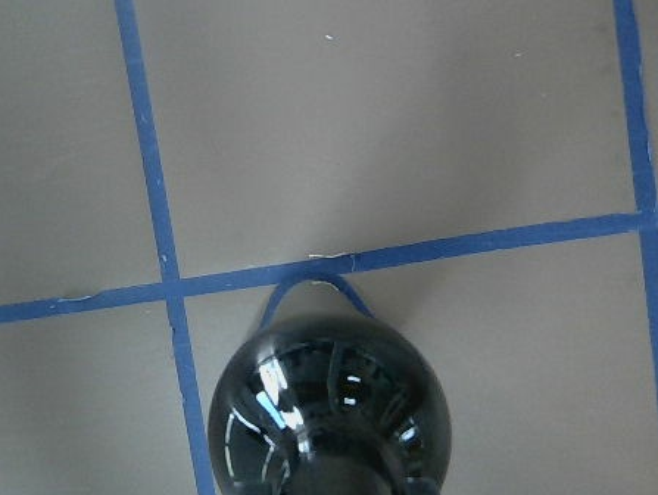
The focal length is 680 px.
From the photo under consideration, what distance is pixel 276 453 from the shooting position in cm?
18.1

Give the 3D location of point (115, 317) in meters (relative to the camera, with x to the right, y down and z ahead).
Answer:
(-0.117, 0.038, 0.368)

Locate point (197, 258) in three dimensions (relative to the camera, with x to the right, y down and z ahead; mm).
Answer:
(-70, 6, 360)

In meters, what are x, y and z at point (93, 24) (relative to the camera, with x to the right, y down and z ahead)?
(-0.125, -0.118, 0.356)

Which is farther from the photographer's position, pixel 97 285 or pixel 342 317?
pixel 97 285

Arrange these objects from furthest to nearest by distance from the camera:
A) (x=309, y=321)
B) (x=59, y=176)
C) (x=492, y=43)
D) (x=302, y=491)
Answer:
(x=59, y=176) > (x=492, y=43) > (x=309, y=321) > (x=302, y=491)

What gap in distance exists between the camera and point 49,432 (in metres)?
0.377

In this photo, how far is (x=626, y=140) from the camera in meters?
0.335

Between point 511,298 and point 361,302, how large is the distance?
75mm

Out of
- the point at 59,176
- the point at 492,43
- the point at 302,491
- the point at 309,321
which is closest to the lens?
the point at 302,491

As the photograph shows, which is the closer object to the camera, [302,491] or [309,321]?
[302,491]

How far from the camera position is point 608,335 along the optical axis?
0.342 m

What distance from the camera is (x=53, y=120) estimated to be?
1.189ft

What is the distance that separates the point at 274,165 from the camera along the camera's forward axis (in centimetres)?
35.2

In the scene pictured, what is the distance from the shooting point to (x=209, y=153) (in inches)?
13.99

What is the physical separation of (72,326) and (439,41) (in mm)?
246

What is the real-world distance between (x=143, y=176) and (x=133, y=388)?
4.60 inches

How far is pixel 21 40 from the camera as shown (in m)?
0.361

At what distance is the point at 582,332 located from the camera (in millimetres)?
343

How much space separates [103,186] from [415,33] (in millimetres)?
181

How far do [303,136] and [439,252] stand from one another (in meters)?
0.091

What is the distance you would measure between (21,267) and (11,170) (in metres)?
0.054

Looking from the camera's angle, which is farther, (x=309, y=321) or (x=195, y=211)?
(x=195, y=211)
